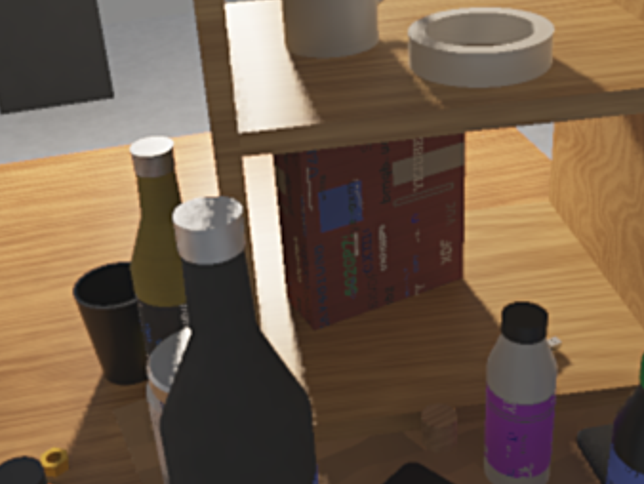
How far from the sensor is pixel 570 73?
0.60 meters

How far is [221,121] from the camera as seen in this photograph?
54.5 centimetres

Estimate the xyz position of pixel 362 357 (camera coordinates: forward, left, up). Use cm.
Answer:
(74.5, -3.3, -9.5)

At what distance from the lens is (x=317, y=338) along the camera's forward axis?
0.77 m

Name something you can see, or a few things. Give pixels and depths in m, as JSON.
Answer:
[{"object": "cup", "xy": [115, 322], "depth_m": 0.716}]

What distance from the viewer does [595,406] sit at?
2.316ft

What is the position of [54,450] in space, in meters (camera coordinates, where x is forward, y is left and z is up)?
(0.684, 0.205, -0.159)

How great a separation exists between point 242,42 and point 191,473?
385 mm

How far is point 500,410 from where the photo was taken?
1.990 feet

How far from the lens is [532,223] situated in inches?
35.85

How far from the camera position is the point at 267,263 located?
876 mm

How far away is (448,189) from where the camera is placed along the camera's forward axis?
77.7cm
